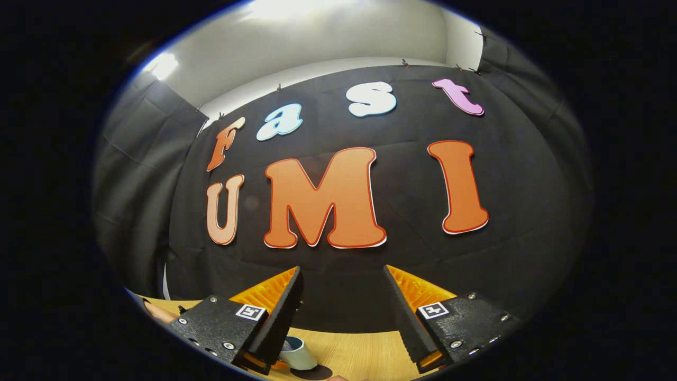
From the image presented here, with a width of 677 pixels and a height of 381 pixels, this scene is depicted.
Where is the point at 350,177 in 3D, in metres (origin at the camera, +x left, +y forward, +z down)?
(-0.025, 0.451, -0.058)

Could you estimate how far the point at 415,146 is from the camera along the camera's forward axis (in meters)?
0.434

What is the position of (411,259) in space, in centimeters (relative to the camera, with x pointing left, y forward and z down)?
(-16.9, 35.6, 17.1)

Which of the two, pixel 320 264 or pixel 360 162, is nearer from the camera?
pixel 320 264

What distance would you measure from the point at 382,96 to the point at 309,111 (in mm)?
305

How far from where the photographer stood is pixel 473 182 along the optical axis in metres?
0.350

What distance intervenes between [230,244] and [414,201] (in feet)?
2.090

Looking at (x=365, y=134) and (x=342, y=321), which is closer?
(x=342, y=321)

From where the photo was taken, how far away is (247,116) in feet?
2.519

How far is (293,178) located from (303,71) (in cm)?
112.6

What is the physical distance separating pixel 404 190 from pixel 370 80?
622mm

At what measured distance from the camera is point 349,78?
647mm

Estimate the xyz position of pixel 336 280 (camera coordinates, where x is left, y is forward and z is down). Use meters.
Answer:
(0.011, 0.388, 0.247)

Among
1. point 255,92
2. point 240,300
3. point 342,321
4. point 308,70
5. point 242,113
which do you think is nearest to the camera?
point 240,300

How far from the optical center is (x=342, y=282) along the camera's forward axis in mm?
383

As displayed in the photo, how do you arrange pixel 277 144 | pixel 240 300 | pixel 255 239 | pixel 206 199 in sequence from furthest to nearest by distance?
pixel 206 199, pixel 277 144, pixel 255 239, pixel 240 300

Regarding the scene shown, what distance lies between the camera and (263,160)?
57.3cm

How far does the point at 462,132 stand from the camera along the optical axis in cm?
39.7

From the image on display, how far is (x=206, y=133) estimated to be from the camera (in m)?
0.851

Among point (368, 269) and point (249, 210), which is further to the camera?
point (249, 210)

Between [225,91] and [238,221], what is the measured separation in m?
2.219

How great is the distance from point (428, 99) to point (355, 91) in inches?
12.07

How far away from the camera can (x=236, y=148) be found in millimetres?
668
